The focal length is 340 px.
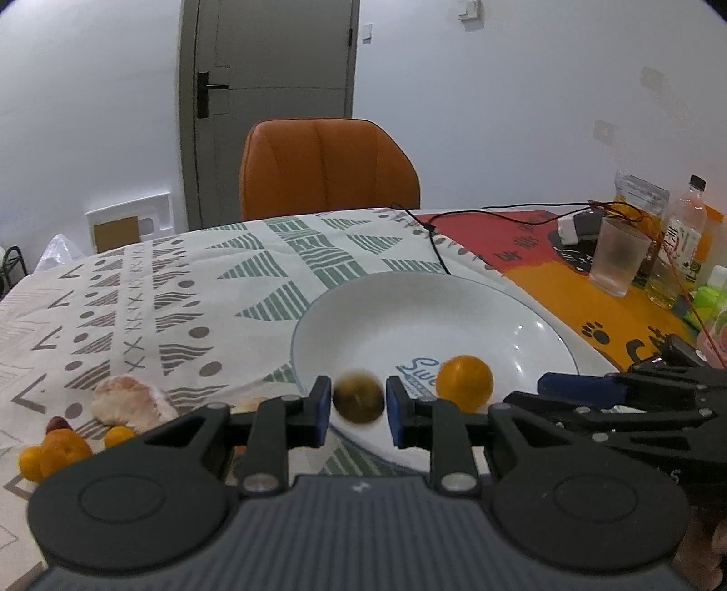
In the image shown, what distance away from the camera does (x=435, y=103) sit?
1.081 m

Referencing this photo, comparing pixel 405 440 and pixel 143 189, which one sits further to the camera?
pixel 143 189

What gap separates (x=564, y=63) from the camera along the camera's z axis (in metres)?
0.588

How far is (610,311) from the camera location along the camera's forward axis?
366 mm

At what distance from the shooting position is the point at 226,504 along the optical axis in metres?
0.050

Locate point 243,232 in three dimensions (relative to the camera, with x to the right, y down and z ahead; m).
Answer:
(-0.170, -0.102, 0.464)

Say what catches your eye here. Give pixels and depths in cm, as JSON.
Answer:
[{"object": "patterned tablecloth", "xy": [136, 318], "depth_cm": 27.3}, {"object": "white plate", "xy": [523, 314], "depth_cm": 26.9}]

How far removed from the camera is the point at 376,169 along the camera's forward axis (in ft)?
2.726

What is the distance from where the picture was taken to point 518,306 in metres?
0.275

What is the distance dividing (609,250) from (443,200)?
874mm

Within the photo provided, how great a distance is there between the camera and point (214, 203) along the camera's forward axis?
1.523 metres

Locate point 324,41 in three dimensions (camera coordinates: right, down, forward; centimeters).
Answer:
(-18.4, -132.8, 132.5)

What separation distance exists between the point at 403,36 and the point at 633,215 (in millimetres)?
1178

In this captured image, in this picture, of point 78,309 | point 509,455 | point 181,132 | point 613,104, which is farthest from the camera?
point 181,132

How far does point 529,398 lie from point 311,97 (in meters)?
1.746

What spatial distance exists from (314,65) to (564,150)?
1299mm

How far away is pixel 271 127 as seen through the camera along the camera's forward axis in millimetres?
685

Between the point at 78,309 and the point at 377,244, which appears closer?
the point at 78,309
